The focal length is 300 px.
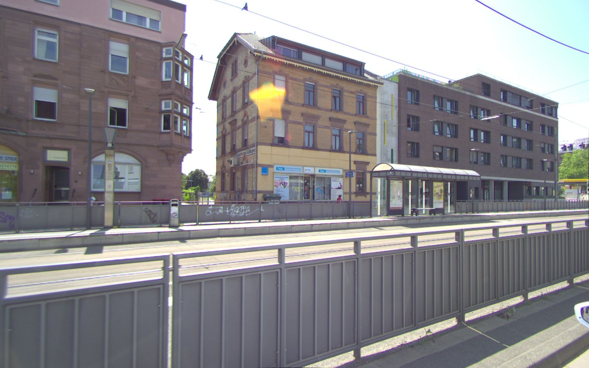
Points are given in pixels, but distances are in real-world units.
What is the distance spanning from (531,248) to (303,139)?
2355 centimetres

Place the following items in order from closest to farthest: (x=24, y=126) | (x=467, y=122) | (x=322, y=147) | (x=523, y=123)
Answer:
(x=24, y=126)
(x=322, y=147)
(x=467, y=122)
(x=523, y=123)

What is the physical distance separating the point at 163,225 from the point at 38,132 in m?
13.7

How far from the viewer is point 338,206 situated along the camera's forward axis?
16626 millimetres

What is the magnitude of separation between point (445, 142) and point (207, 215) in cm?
3369

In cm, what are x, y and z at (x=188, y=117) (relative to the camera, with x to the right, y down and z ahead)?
(-805, -490, 2251)

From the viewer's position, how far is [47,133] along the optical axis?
58.3 ft

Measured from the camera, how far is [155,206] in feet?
39.1

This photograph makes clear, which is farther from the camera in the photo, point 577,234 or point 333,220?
point 333,220

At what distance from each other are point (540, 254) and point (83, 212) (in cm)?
1277

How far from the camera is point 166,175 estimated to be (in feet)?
69.2

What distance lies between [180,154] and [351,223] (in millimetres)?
14171

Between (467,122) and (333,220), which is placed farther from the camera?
(467,122)

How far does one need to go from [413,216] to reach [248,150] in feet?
49.2

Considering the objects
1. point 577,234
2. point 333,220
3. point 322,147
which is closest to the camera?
point 577,234

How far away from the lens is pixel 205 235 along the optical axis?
9949 mm

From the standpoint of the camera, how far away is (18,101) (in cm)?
1717

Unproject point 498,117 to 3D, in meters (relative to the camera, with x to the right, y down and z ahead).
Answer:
(29.53, -9.65, 44.22)

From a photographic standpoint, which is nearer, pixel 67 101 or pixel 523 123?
pixel 67 101

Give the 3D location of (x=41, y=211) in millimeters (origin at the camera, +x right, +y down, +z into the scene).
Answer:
(-8580, 820, 10148)

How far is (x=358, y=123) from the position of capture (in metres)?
30.2

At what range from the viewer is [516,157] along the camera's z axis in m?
47.0

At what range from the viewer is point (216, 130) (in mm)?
34703
